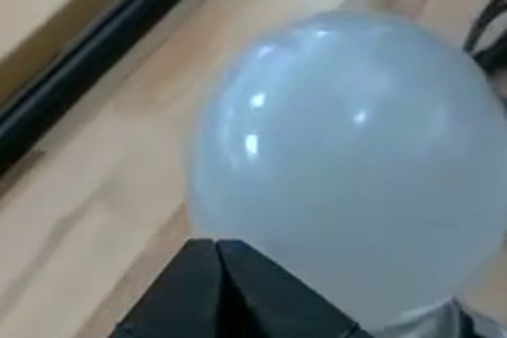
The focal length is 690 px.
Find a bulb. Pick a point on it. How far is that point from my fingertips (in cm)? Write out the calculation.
Where the fingertips would meet: pixel (217, 269), depth: about 11.0 cm
Bulb: pixel (355, 144), depth: about 11.3 cm
Ahead = object depth - fingertip depth = 11.3 - 11.0 = 0.3 cm
Right of the fingertips: about 2.3 cm
Down from the fingertips: about -2.0 cm
Total distance = sqrt(ahead^2 + right^2 + down^2) = sqrt(0.3^2 + 2.3^2 + (-2.0)^2) = 3.1 cm
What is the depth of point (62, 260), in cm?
30.5
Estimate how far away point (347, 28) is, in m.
0.124
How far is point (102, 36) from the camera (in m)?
0.404
